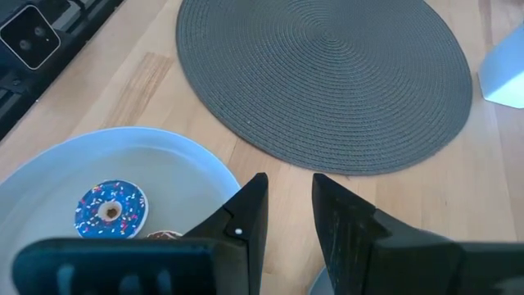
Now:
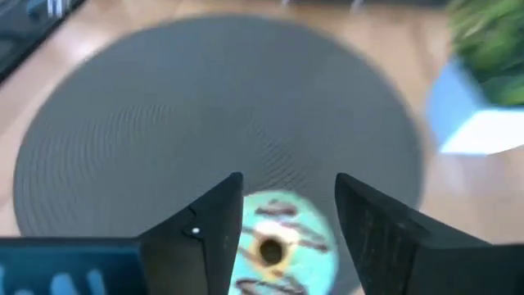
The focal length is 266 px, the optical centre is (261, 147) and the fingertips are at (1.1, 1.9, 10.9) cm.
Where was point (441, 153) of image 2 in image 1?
[486, 102]
